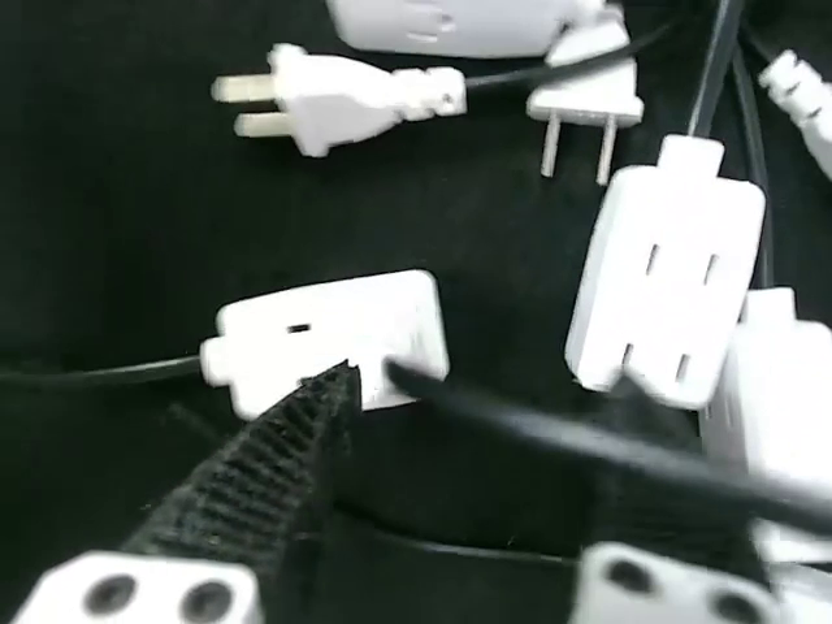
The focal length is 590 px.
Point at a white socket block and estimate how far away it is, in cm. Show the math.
Location: (325, 333)
Opposite edges: (201, 366), (443, 332)
Size in the image = √((443 − 201)² + (366 − 332)²) = 244 px
True size ≈ 5.8 cm
Distance = focal length × true size ÷ size in the image = 590 × 5.8 ÷ 244 = 14.0 cm
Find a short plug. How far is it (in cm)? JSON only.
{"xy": [588, 102], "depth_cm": 13.1}
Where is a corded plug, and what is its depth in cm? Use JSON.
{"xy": [345, 102], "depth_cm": 12.6}
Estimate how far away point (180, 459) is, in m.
0.153
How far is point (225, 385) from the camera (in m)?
0.151
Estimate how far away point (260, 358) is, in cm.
13.6
